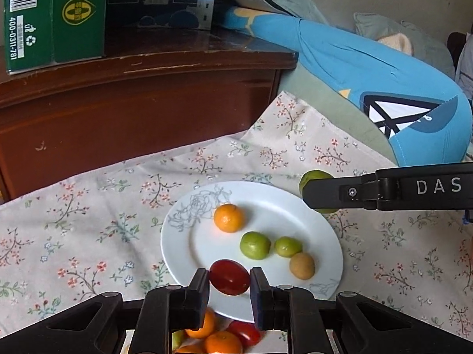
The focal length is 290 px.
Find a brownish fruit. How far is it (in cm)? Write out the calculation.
Pixel: (302, 266)
Opposite edges: (289, 266), (315, 266)
Size in pixels = 315 - 289 = 26 px
Real size ≈ 2.7 cm
Depth = focal length * real size / size in pixels = 290 * 2.7 / 26 = 30.1 cm
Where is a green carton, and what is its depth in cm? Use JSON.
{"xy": [56, 3], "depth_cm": 19.4}
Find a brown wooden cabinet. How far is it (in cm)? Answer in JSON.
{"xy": [122, 104], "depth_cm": 32.6}
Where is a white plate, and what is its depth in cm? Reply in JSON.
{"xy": [270, 209], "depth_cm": 36.7}
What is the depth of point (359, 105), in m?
0.358
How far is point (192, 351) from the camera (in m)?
0.198
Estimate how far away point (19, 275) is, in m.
0.238
